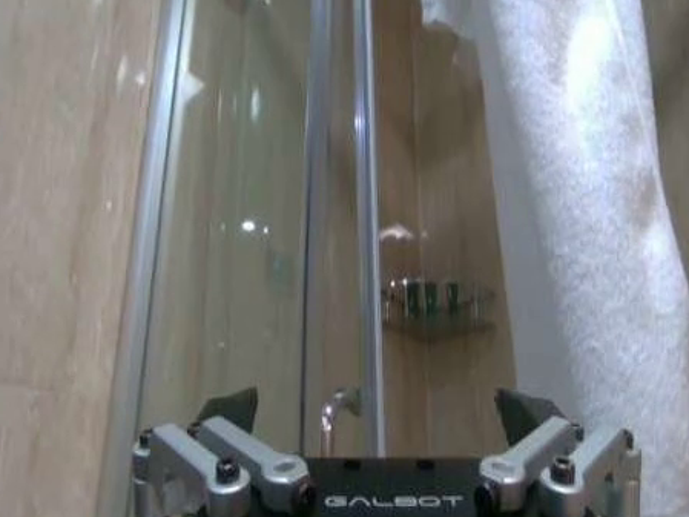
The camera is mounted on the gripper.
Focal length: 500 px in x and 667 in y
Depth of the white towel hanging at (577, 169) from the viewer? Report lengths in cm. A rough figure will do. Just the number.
34

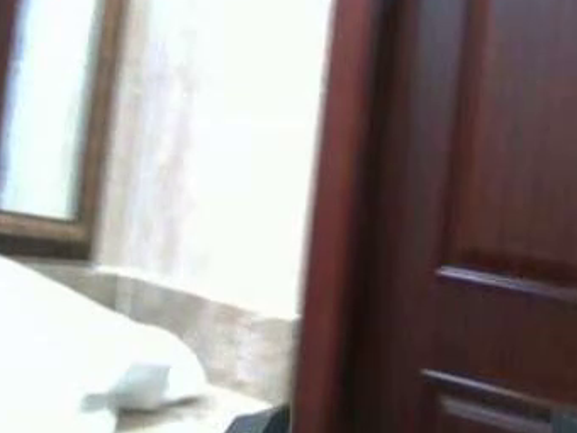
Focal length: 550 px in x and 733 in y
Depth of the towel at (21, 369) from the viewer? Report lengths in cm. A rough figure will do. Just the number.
69

